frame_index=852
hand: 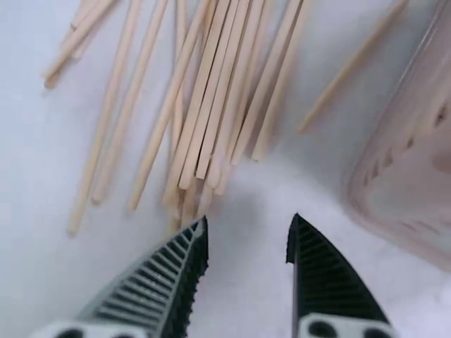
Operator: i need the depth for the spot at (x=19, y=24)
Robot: approx. 0.226 metres
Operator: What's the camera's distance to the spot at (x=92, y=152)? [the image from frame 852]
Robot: approx. 0.194 metres
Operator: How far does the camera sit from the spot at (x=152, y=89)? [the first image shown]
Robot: approx. 0.193 metres
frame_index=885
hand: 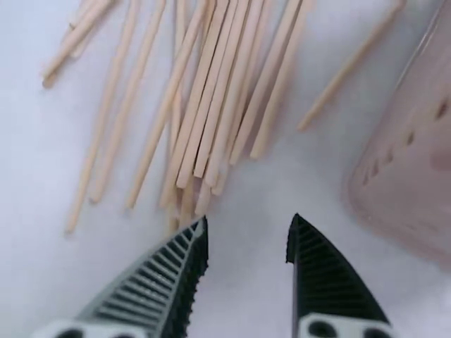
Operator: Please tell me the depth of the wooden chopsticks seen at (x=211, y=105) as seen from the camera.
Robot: approx. 0.177 metres
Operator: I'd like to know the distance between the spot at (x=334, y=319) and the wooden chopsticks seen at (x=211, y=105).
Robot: approx. 0.128 metres
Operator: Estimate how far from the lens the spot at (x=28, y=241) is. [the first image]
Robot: approx. 0.199 metres
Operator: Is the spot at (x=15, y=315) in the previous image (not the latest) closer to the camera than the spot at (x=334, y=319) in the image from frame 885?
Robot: no
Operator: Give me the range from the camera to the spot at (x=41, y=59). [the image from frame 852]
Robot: approx. 0.216 metres
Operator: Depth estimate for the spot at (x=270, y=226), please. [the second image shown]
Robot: approx. 0.160 metres
